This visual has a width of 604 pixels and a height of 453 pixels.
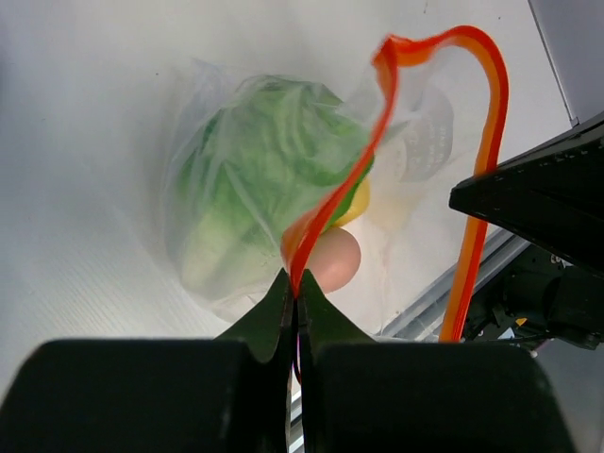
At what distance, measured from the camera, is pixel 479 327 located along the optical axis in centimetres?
47.9

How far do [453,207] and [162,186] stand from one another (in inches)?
10.02

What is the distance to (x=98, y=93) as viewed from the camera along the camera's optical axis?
1.041ft

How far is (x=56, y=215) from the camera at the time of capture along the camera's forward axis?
0.31 meters

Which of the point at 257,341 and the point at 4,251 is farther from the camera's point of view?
the point at 4,251

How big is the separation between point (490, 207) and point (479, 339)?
1.159 feet

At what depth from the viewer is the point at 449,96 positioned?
1.507 feet

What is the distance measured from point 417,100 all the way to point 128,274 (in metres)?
0.37

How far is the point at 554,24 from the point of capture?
52.5cm

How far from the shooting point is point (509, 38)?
49.5 centimetres

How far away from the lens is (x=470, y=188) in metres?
0.19

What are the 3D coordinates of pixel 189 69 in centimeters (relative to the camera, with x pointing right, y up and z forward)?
(-10.7, 15.1, 34.4)

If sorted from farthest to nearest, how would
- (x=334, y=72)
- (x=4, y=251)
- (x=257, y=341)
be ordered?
(x=334, y=72) → (x=4, y=251) → (x=257, y=341)

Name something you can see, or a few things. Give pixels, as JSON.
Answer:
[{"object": "lettuce", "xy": [255, 170]}, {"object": "zipper", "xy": [486, 142]}]

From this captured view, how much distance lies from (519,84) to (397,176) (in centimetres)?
24.5

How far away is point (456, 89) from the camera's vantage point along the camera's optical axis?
463mm

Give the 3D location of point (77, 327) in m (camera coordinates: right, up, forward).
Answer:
(-0.197, -0.086, 0.318)

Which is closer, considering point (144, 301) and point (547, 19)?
point (144, 301)
